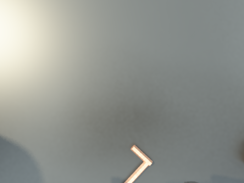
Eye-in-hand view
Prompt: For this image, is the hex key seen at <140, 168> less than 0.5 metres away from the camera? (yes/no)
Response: Yes.

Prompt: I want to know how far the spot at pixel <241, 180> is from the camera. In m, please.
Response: Roughly 0.197 metres.

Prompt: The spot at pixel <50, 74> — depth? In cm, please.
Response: Roughly 19.3 centimetres.

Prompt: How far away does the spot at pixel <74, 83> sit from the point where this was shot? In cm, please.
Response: Roughly 19.3 centimetres.

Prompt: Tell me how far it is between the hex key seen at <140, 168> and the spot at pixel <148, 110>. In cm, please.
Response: Roughly 4.8 centimetres.

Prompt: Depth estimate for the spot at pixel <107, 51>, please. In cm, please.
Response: Roughly 19.4 centimetres.

